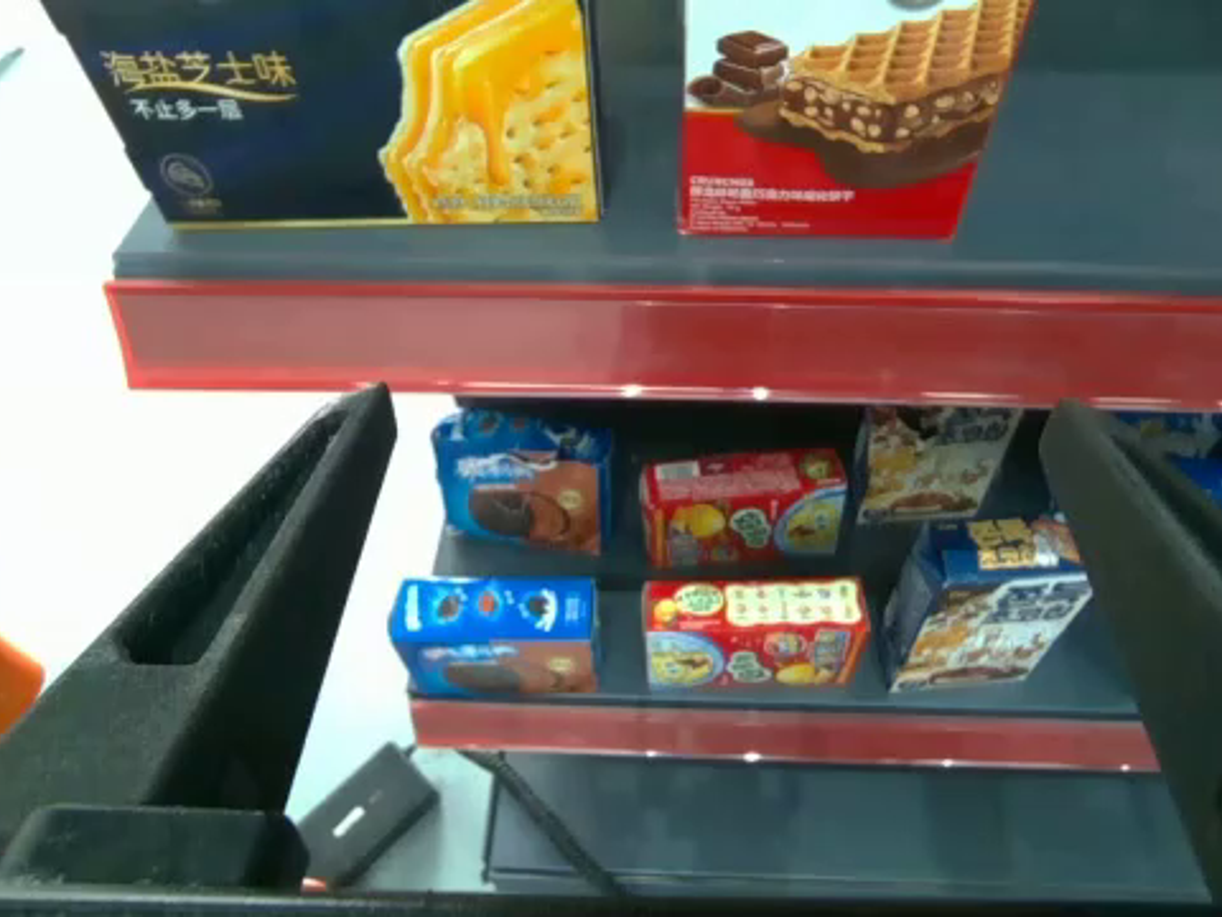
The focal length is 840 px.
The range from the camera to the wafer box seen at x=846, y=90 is 25 cm.
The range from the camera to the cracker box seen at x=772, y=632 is 56 cm.
